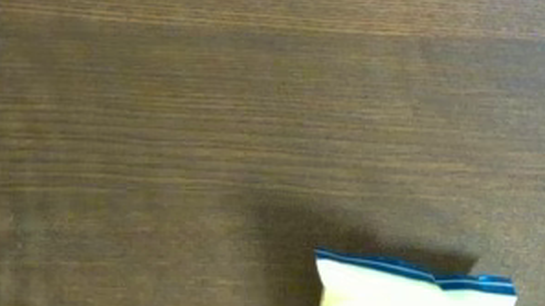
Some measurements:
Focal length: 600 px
Range to pixel <127, 99>? Use a full sentence.

The scene depth at pixel <127, 99> is 37.2 cm.

Need the closer of pixel <391, 303> and pixel <283, 255> to the camera. Use a full sentence.

For pixel <391, 303> versus pixel <283, 255>, closer to the camera is pixel <391, 303>.

Estimate the camera's range to pixel <77, 81>. Use a full sentence.

Pixel <77, 81> has a depth from the camera of 36.9 cm.

